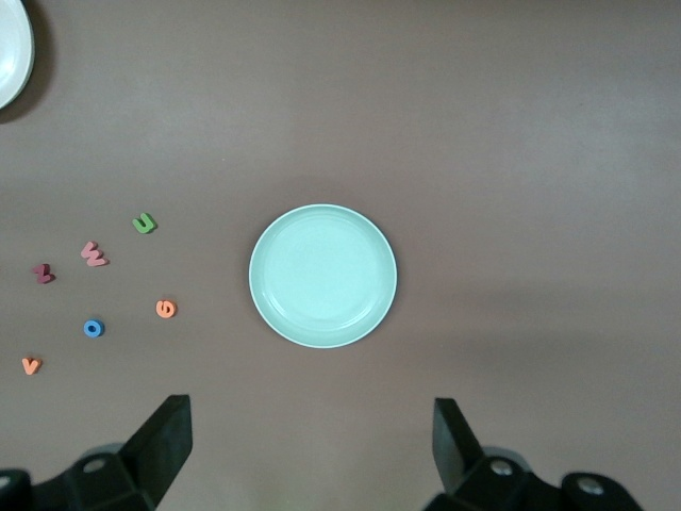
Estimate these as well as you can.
<question>What's the forward offset of the blue plate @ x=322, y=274 from the fingertips along the tool axis? Reply in plain English.</question>
<answer>41.2 centimeters or so.</answer>
